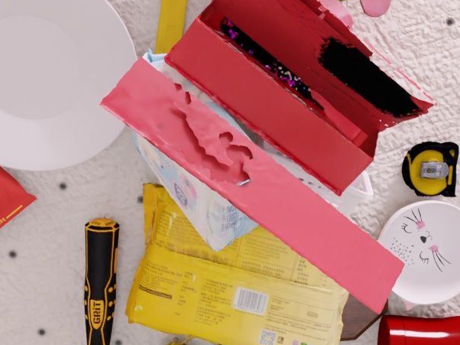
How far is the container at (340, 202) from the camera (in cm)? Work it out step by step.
Endpoints: (262, 141), (353, 212)
Physical span ≈ 12.1 cm
Span in pixels = √((353 − 262)² + (212 − 141)²) = 115 px
Focal length ≈ 700 px
Distance = focal length × physical span / span in pixels = 700 × 12.1 / 115 = 73.7 cm
